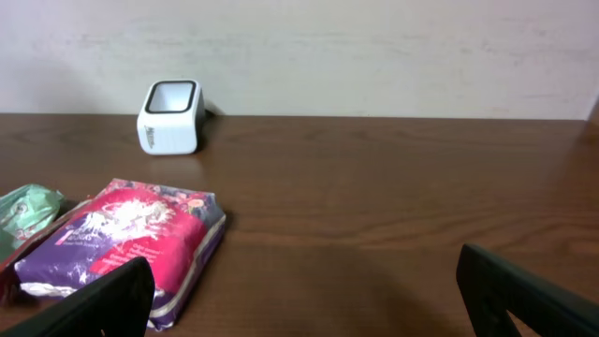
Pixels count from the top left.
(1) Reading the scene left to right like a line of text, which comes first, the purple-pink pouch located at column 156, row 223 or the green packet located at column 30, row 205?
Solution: the green packet
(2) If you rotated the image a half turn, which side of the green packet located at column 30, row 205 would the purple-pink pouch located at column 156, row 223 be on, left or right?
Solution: left
